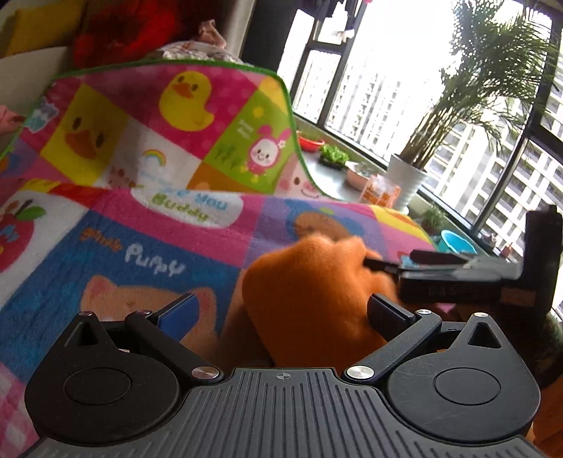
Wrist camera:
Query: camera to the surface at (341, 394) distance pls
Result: about 53 millimeters
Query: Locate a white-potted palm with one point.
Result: (408, 176)
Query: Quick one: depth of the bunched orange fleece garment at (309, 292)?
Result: about 154 millimeters
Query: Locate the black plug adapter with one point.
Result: black plug adapter not found
